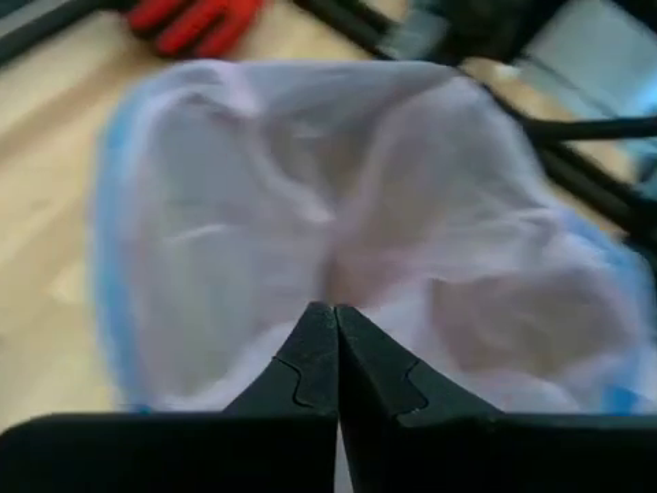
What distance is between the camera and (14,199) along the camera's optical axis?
361 mm

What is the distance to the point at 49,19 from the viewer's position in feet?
1.486

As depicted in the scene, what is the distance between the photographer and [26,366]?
0.310 metres

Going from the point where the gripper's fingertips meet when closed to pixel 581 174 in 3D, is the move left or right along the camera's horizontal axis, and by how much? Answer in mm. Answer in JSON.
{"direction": "right", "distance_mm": 355}

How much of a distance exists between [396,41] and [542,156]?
0.265m

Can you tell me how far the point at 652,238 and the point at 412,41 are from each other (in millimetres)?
434

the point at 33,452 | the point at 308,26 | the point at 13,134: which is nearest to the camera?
the point at 33,452

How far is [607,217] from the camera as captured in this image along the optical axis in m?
0.656

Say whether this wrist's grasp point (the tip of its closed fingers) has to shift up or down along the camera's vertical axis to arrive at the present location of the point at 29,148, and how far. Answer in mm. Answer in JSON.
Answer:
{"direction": "up", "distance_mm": 110}

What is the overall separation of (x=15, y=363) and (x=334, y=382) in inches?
13.44

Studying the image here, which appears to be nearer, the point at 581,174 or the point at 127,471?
the point at 127,471

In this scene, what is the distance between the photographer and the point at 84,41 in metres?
0.467

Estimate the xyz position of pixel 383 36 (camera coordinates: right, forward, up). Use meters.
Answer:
(0.079, 0.650, 0.304)

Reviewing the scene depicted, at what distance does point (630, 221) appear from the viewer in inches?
25.44

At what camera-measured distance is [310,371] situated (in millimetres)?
70

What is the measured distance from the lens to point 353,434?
3.27 inches

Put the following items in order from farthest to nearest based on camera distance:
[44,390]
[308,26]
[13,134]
[308,26]
[13,134]
[44,390]

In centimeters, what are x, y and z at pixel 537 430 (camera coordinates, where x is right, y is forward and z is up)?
(1.7, 3.6, -1.5)

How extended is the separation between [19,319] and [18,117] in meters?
0.201

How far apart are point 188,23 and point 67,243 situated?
10.46 inches

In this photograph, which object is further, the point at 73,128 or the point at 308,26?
the point at 308,26

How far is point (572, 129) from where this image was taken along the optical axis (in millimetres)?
588

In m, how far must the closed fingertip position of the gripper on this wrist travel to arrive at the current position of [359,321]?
0.016

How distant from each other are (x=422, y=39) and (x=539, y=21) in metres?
0.204

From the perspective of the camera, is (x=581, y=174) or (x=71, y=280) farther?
(x=581, y=174)

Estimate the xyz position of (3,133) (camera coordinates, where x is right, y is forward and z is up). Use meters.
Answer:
(-0.298, 0.383, 0.104)

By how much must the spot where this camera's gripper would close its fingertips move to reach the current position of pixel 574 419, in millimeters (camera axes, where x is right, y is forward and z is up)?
(18, -73, 6)
